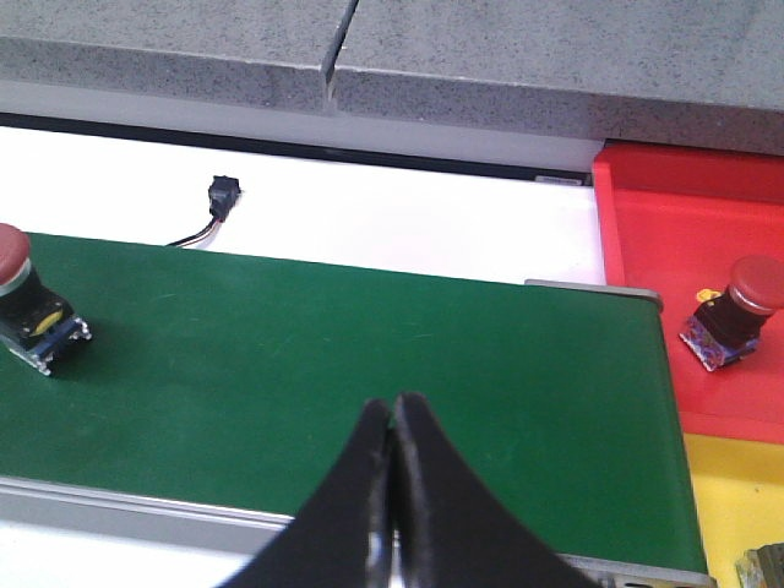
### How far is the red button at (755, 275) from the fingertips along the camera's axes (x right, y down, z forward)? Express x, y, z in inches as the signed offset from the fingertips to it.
(8.2, -1.4, 9.3)

